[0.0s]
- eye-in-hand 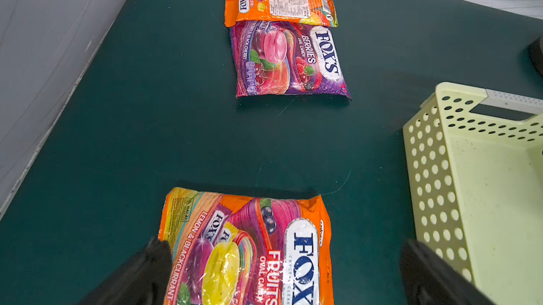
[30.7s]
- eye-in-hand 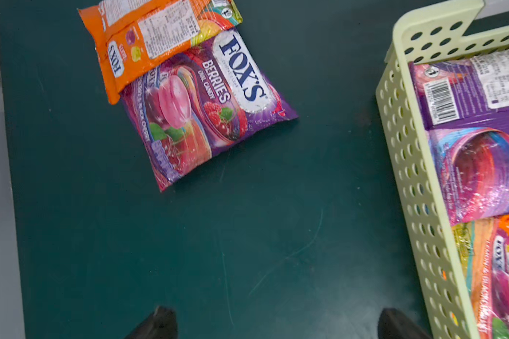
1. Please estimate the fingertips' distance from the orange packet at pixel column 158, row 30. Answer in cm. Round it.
about 29 centimeters
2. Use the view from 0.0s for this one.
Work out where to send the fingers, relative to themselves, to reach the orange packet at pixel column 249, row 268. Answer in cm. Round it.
left 3 centimeters, down 13 centimeters, forward 8 centimeters
